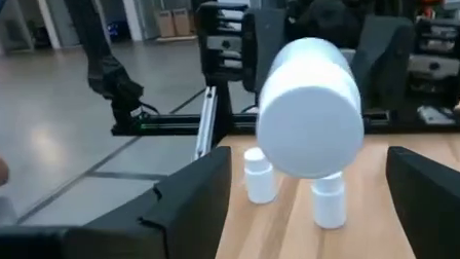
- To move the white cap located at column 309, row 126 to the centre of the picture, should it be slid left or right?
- Left.
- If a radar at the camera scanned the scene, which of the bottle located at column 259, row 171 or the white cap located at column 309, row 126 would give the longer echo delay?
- The bottle.
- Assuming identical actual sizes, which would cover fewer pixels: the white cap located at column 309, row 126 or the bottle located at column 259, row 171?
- The bottle.
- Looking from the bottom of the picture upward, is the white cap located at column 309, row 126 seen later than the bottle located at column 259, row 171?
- Yes.
